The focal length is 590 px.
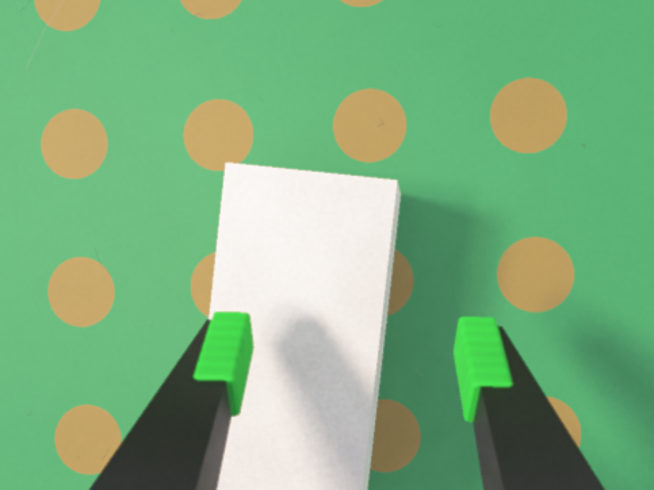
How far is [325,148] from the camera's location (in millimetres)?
160

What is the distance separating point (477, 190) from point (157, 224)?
88mm

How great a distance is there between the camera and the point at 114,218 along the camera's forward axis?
169mm

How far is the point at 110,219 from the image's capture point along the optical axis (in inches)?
6.66

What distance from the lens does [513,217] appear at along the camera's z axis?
153 mm

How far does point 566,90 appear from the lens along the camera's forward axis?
151mm

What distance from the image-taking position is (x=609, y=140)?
5.89 inches

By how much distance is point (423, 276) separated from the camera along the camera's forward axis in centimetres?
15.7

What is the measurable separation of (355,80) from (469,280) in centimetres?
6.2

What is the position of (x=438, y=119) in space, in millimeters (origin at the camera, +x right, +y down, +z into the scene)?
(30, -33, 156)

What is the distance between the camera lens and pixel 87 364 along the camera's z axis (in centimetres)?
17.1

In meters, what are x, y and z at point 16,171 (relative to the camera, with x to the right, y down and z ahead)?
(-0.088, -0.021, 0.173)

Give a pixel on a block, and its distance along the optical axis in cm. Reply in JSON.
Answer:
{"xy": [302, 359], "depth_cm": 12.1}

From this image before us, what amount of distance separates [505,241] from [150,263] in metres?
0.097
